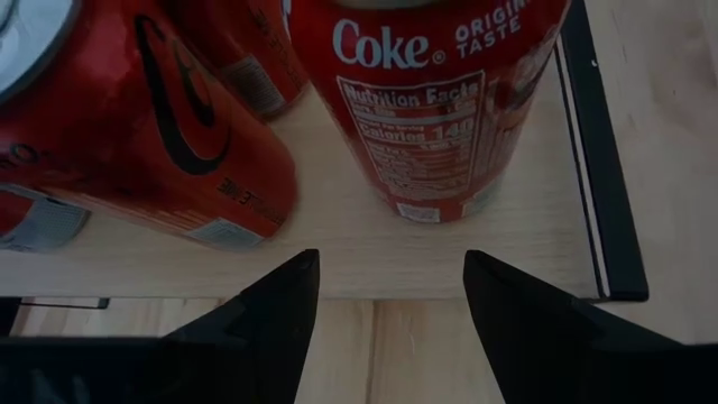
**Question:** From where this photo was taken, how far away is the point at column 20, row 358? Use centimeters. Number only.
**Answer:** 3.4

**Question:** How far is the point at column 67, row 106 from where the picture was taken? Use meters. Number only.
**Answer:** 0.080

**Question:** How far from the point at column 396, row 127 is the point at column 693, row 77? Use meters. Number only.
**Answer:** 0.364

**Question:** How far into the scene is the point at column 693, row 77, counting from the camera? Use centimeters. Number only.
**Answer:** 30.7

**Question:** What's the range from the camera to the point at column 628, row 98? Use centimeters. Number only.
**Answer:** 31.4

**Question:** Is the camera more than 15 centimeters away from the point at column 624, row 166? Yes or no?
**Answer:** yes

